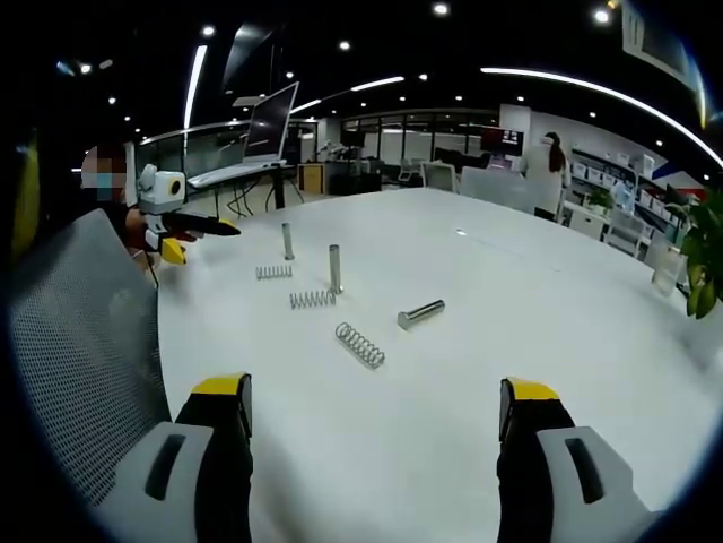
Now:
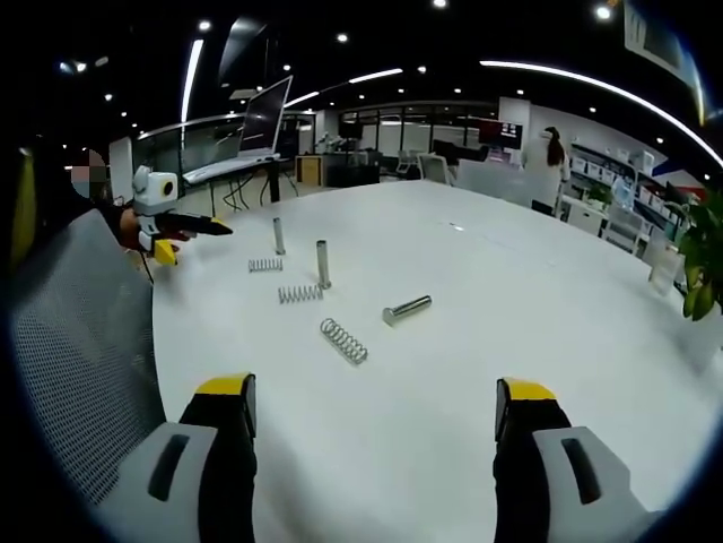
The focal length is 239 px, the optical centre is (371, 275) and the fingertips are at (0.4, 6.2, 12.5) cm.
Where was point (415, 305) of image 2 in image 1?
[428, 310]
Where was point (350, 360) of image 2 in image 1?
[367, 364]
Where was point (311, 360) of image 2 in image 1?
[325, 365]
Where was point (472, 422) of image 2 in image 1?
[483, 424]
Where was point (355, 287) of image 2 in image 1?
[366, 293]
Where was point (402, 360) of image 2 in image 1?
[418, 364]
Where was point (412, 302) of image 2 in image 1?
[425, 306]
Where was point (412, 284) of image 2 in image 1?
[423, 289]
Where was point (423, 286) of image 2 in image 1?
[433, 291]
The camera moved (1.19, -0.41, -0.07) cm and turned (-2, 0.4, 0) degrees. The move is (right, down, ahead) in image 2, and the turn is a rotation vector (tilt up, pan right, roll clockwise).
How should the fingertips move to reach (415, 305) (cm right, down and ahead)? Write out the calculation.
In image 1: (428, 310)
Lens distortion: too large to triangulate
Estimated depth: about 25.1 cm
Right of the camera = (x - centre x) * depth / focal length = (415 - 371) * 25.1 / 239 = 4.6 cm
Down from the camera = (y - centre y) * depth / focal length = (305 - 275) * 25.1 / 239 = 3.2 cm
From the fingertips = (right, down, depth) - fingertips = (4.6, 3.2, 25.1) - (0.4, 6.2, 12.5) = (4.2, -3.0, 12.6) cm
Between the fingers? no
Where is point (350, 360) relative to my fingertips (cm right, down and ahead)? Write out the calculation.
In image 1: (367, 364)
Lens distortion: small
Without the rotation = (367, 364) rotated by (2, -0.4, 0) degrees = (365, 355)
Shift in x = 365 - 350 = 15 px
Pixels from centre = 365 - 371 = -6 px
Depth = (focal length * move right - pixels from centre * move ahead) / shift = (239 * 1.19 - (-6) * (-0.07)) / 15 = (284.41 - 0.42) / 15 = 283.99 / 15 = 18.9 cm
Right of the camera: about -1.7 cm
Down from the camera: about 7.0 cm
From the fingertips = (right, down, depth) - fingertips = (-1.7, 7.0, 18.9) - (0.4, 6.2, 12.5) = (-2.1, 0.8, 6.4) cm
Between the fingers? no
